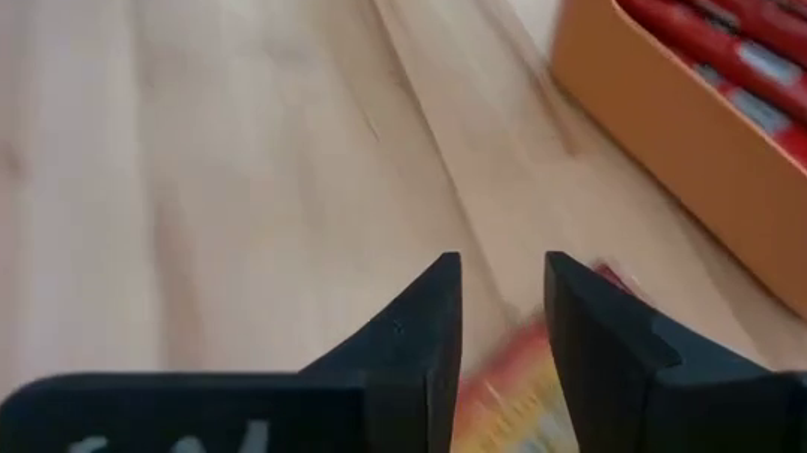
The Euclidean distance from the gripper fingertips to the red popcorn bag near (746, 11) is 228 mm.
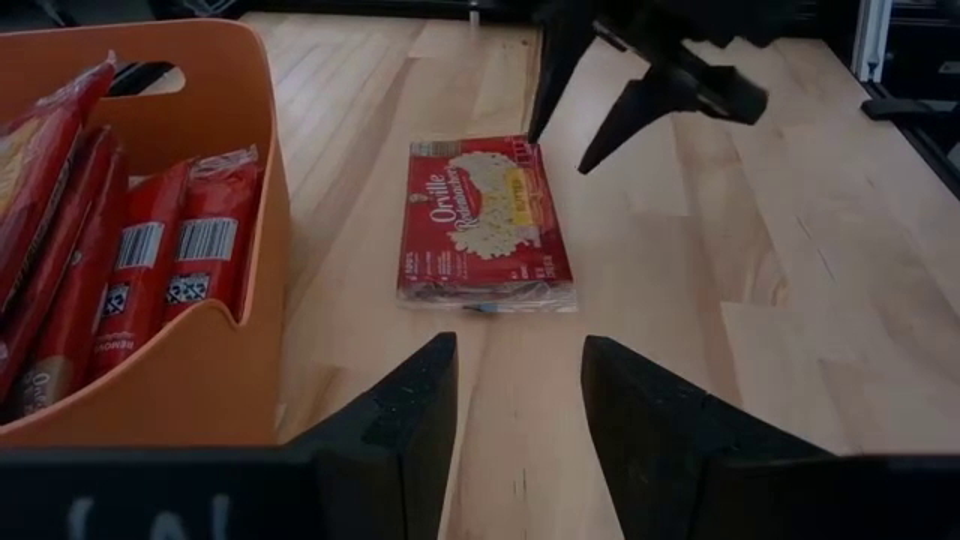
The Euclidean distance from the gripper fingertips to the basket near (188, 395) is 130 mm.
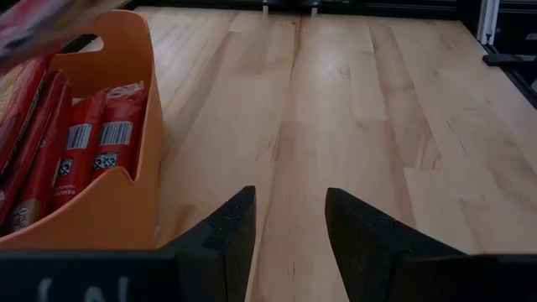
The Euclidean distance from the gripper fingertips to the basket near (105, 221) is 126 mm.
